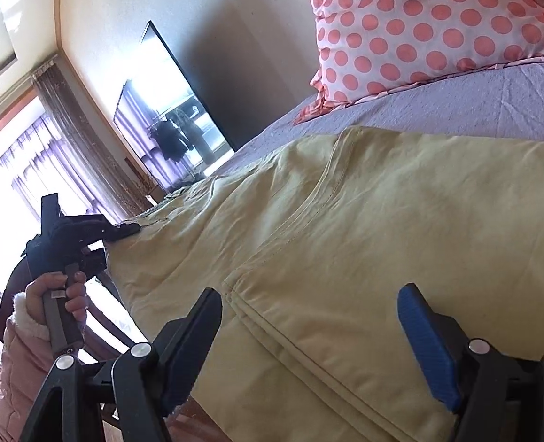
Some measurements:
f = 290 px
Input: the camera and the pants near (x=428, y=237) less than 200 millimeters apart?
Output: Yes
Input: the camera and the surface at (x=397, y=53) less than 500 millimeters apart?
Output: Yes
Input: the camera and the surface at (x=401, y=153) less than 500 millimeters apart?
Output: Yes
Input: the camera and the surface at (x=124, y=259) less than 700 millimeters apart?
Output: Yes
